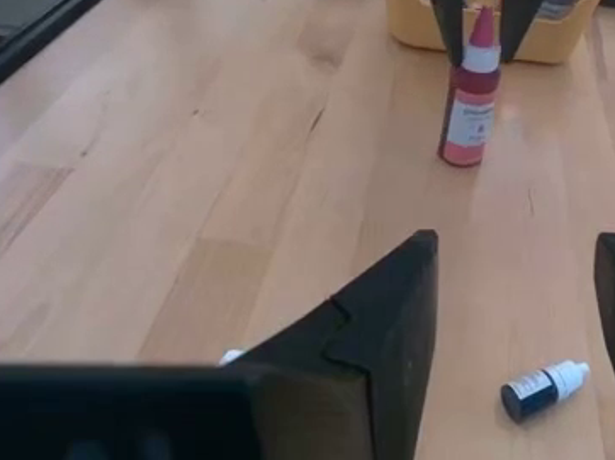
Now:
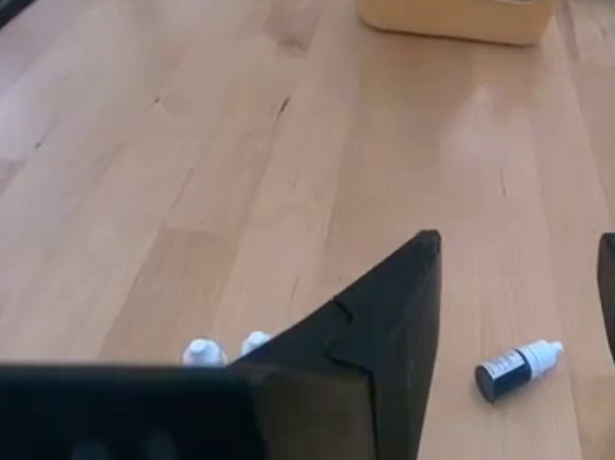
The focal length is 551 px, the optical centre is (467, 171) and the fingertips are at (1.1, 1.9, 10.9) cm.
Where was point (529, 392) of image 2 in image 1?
[555, 414]
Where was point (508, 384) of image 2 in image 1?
[535, 405]
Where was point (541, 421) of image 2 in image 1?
[566, 443]
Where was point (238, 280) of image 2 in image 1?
[269, 291]
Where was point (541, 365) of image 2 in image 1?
[567, 387]
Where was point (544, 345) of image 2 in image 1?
[571, 366]
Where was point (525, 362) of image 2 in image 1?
[552, 383]
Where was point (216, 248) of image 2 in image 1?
[249, 259]
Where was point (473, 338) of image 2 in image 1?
[500, 357]
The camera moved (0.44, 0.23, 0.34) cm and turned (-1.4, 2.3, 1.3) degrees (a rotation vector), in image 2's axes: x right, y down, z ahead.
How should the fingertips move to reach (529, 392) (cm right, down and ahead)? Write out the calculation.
In image 1: (555, 414)
Lens distortion: small
Without the rotation = (555, 414) rotated by (1.4, -2.3, -1.3) degrees = (537, 395)
Disparity in x = 537 − 529 = 8 px, too small to triangulate
Depth by eye ≈ 28.0 cm
Right of the camera = (x − centre x) × depth / focal length = (529 − 467) × 28.0 / 551 = 3.2 cm
Down from the camera = (y − centre y) × depth / focal length = (392 − 171) × 28.0 / 551 = 11.2 cm
Offset = (right, down, depth) − fingertips = (3.2, 11.2, 28.0) − (1.1, 1.9, 10.9) = (2.1, 9.3, 17.1) cm
Between the fingers? no
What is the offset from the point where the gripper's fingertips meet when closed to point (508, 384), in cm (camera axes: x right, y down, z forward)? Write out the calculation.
In image 1: (535, 405)
Lens distortion: small
Without the rotation = (535, 405) rotated by (1.4, -2.3, -1.3) degrees = (517, 387)
Disparity in x = 517 − 508 = 9 px, too small to triangulate
Depth by eye ≈ 26.8 cm
Right of the camera = (x − centre x) × depth / focal length = (508 − 467) × 26.8 / 551 = 2.0 cm
Down from the camera = (y − centre y) × depth / focal length = (384 − 171) × 26.8 / 551 = 10.4 cm
Offset = (right, down, depth) − fingertips = (2.0, 10.4, 26.8) − (1.1, 1.9, 10.9) = (0.9, 8.5, 15.9) cm
Between the fingers? no
